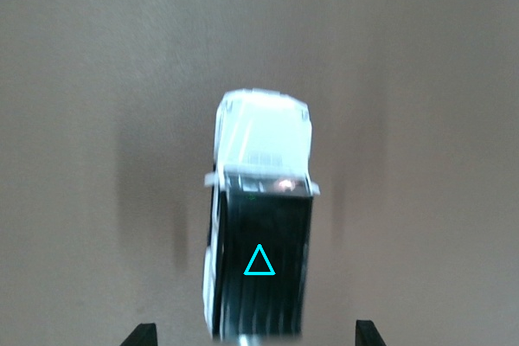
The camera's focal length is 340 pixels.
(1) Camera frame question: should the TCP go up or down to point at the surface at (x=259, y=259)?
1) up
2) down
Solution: 1
